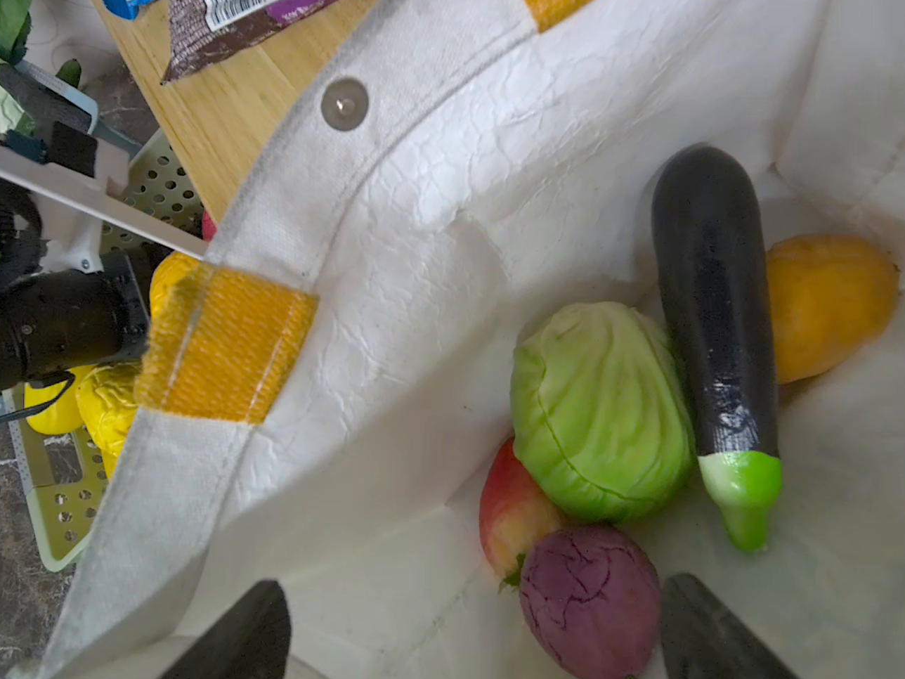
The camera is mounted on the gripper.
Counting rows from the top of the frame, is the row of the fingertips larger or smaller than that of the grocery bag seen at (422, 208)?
The row number is larger for the fingertips.
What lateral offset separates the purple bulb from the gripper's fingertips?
Close to 47 millimeters to the right.
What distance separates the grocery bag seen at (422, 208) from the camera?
It's about 165 millimeters away.
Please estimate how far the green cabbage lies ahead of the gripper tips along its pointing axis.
96 millimeters more.
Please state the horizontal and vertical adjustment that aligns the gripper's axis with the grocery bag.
You'd go 16 millimeters to the left and 50 millimeters up.
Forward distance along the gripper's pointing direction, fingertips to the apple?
118 millimeters or so.
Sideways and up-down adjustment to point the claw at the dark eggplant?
98 millimeters to the right and 4 millimeters up in the gripper frame.
